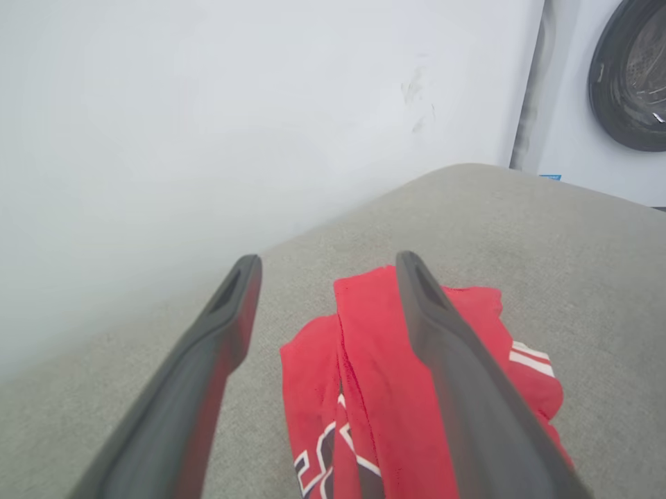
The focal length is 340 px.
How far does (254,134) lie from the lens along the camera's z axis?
0.504 metres

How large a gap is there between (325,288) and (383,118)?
424 millimetres

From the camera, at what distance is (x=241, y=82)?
0.463 meters

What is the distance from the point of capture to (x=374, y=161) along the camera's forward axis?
0.659 meters

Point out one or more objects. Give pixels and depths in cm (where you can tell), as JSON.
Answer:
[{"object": "garment", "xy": [361, 360]}, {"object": "white washing machine", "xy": [653, 104], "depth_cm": 79.4}]

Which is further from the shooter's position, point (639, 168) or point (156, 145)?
point (639, 168)

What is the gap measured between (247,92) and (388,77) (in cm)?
26.8

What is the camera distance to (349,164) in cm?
63.1

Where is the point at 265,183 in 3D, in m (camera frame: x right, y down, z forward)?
(-0.109, -0.107, 0.548)

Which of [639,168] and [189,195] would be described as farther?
[639,168]

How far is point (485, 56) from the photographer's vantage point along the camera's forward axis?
0.719m

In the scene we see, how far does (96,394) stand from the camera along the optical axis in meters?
0.261

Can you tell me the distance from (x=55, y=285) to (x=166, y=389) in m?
0.499

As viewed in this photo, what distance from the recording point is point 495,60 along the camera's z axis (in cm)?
74.7

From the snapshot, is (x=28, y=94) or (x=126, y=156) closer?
(x=28, y=94)

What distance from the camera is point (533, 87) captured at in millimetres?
902

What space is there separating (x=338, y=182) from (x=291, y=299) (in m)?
0.354

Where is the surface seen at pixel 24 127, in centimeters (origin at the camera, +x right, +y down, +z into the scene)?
(-33.1, -13.1, 35.9)
